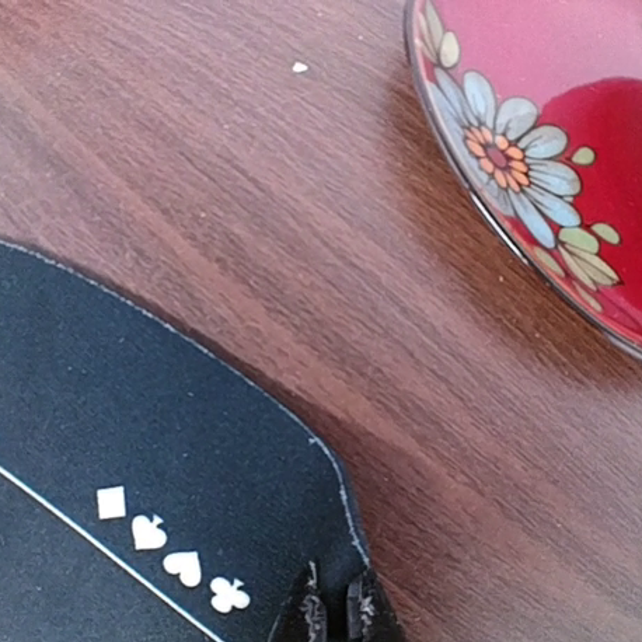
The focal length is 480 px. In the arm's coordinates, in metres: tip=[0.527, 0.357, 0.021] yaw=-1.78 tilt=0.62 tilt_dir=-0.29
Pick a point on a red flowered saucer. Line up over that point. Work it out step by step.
Red flowered saucer: pixel (545, 97)
Spot straight below the gripper: (338, 586)
Error right in the image ≈ 0.057 m
Error up in the image ≈ 0.117 m
Image right, in the arm's axes = (cos(yaw), sin(yaw)) = (cos(-1.78), sin(-1.78)) = (-0.208, -0.978)
Image up, in the arm's axes = (-sin(yaw), cos(yaw)) = (0.978, -0.208)
Move = error right × image right + error up × image up = 0.057 × (-0.208, -0.978) + 0.117 × (0.978, -0.208) = (0.103, -0.080) m
Goal = tip + move = (0.527, 0.357) + (0.103, -0.080) = (0.630, 0.277) m
Length of the move = √(0.103² + (-0.080)²) = 0.130 m
Lined up already (within 0.02 m)? 0.130 ≥ 0.02, so no
